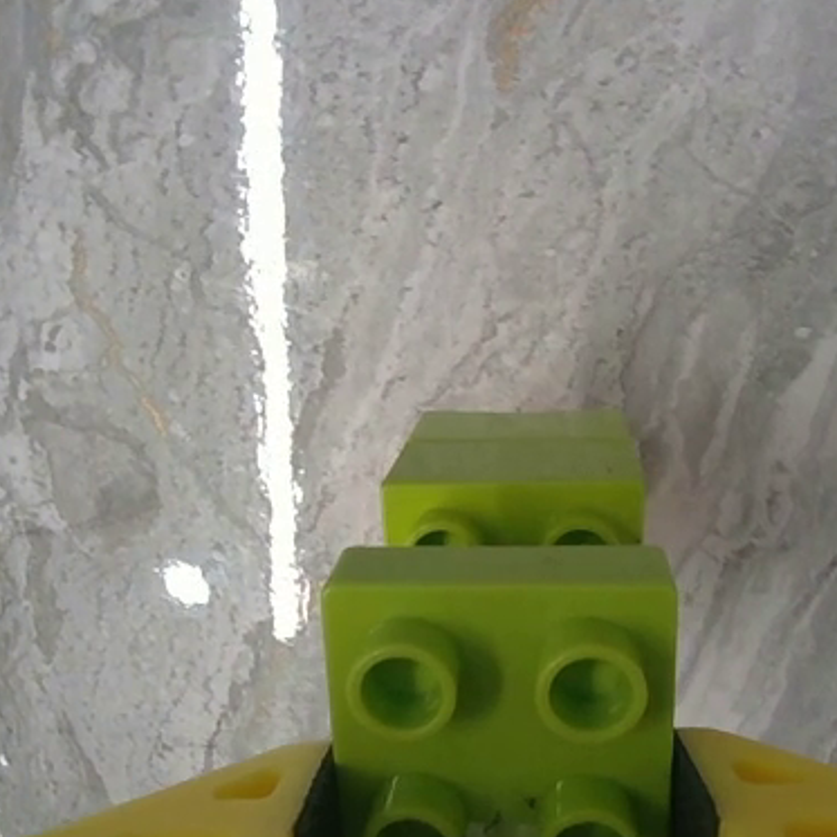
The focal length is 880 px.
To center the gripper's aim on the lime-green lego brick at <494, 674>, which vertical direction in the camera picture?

up

